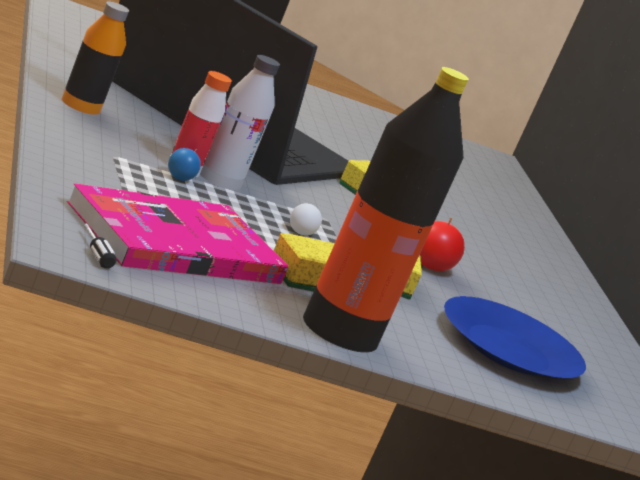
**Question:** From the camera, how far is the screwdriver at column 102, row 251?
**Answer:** 5.9ft

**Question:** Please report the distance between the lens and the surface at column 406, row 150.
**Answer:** 5.9ft

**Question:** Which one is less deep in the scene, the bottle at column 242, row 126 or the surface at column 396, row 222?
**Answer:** the surface at column 396, row 222

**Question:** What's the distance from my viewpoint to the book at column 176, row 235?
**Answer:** 6.2ft

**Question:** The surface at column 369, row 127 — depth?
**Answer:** 8.8ft

